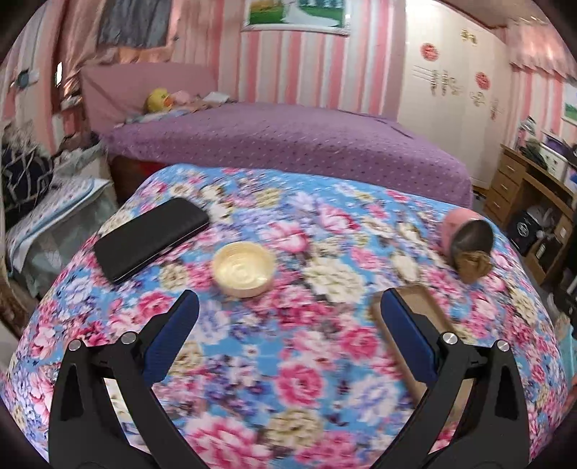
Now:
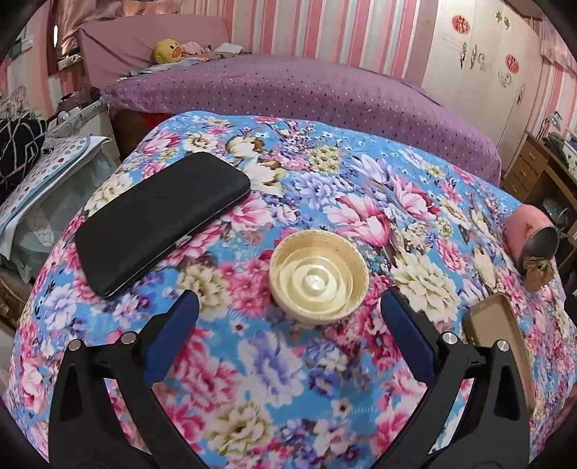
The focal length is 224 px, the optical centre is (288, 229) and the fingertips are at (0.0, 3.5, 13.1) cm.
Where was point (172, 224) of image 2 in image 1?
[159, 241]
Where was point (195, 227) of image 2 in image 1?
[173, 243]
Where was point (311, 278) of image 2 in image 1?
[238, 271]
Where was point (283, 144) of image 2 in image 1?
[239, 189]
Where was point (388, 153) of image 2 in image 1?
[321, 188]
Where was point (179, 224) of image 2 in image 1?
[163, 241]
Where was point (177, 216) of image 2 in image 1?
[162, 236]
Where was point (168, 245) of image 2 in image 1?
[156, 252]
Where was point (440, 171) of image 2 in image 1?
[371, 196]
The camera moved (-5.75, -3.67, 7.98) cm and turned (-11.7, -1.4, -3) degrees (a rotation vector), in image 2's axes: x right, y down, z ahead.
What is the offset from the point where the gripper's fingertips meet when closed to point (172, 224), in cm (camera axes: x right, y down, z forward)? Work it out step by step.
Same point in image 1: (159, 241)
Lens distortion: large, but it mostly cancels out here
With the camera's turn undone = (159, 241) rotated by (11.7, 1.4, 3) degrees = (165, 188)
Parallax in y = 188 − 224 = -36 px
Pixels from centre = 188 − 229 = -41 px
Depth = (focal length × move down − pixels from centre × move ahead) / parallax = (224 × (-3.67) − (-41) × 7.98) / (-36) = (-822.08 − (-327.18)) / (-36) = -494.9 / (-36) = 13.7 cm
Right of the camera ≈ -7.8 cm
Down from the camera ≈ -0.3 cm
From the fingertips = (right, down, depth) − fingertips = (-7.8, -0.3, 13.7) − (0.0, 3.5, 13.1) = (-7.8, -3.8, 0.6) cm
Would the fingertips close on that exact spot? no
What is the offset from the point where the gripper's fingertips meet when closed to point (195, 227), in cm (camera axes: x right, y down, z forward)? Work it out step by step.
Same point in image 1: (173, 243)
Lens distortion: large, but it mostly cancels out here
With the camera's turn undone = (173, 243) rotated by (11.7, 1.4, 3) degrees = (179, 191)
Parallax in y = 191 − 227 = -36 px
Pixels from centre = 191 − 229 = -38 px
Depth = (focal length × move down − pixels from centre × move ahead) / parallax = (224 × (-3.67) − (-38) × 7.98) / (-36) = (-822.08 − (-303.24)) / (-36) = -518.84 / (-36) = 14.4 cm
Right of the camera ≈ -6.3 cm
Down from the camera ≈ -0.1 cm
From the fingertips = (right, down, depth) − fingertips = (-6.3, -0.1, 14.4) − (0.0, 3.5, 13.1) = (-6.3, -3.6, 1.3) cm
Would the fingertips close on that exact spot? no
